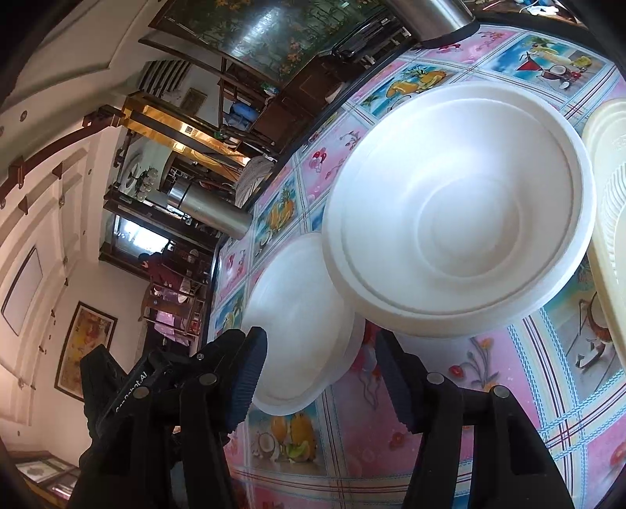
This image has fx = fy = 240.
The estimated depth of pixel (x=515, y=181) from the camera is 10.1 cm.
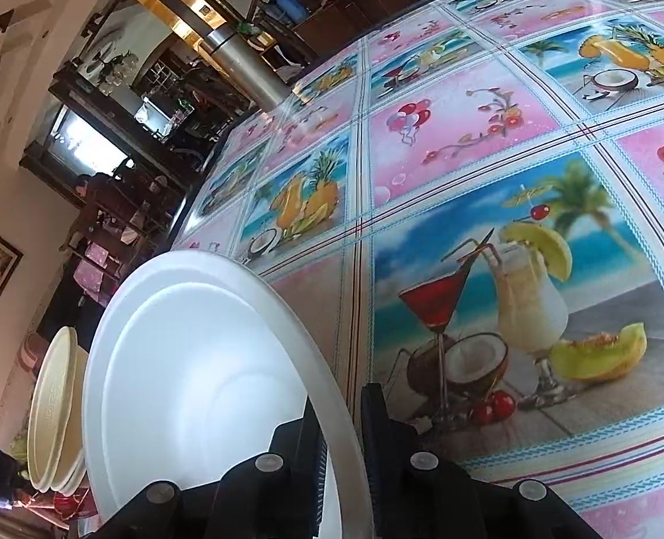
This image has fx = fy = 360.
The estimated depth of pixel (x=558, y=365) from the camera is 9.8 cm.
